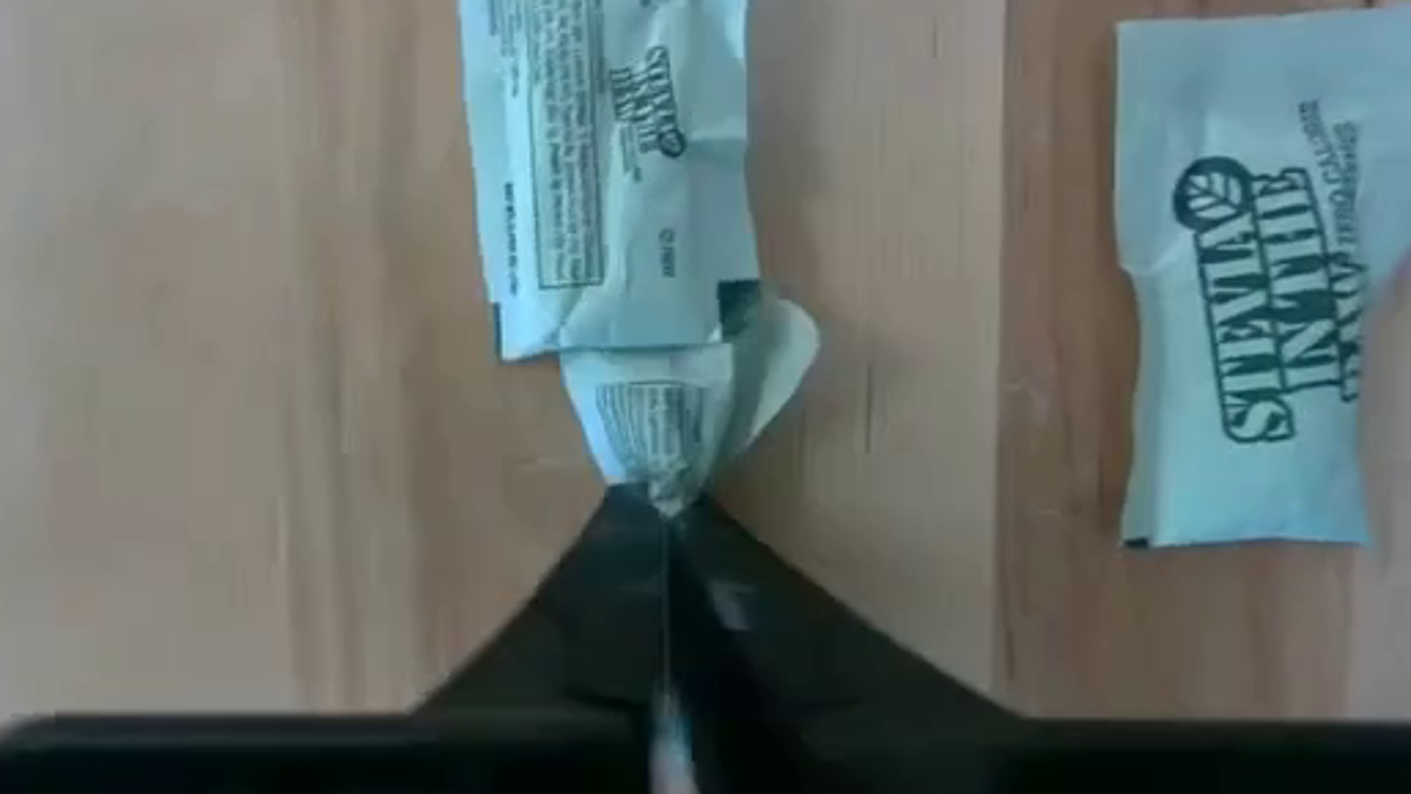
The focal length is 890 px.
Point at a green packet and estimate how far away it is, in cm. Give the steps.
Position in the image: (1286, 111)
Endpoints: (1288, 17), (1288, 537)
Apparent size = 537 − 17 = 520 px
Physical size ≈ 5.5 cm
Depth = focal length × physical size / apparent size = 890 × 5.5 / 520 = 9.4 cm
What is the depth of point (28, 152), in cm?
9.5
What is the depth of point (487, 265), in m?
0.09
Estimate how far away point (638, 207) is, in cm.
8.7
